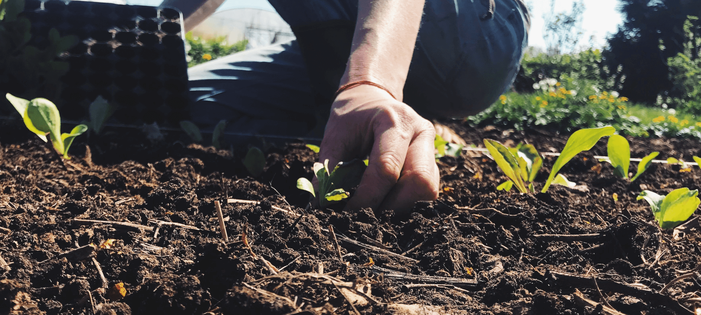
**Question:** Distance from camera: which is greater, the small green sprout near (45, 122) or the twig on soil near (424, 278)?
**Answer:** small green sprout

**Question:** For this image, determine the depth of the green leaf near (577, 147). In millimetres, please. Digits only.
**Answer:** 525

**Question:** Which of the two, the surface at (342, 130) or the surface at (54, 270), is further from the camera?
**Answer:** surface at (342, 130)

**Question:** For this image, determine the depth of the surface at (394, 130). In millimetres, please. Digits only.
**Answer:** 491

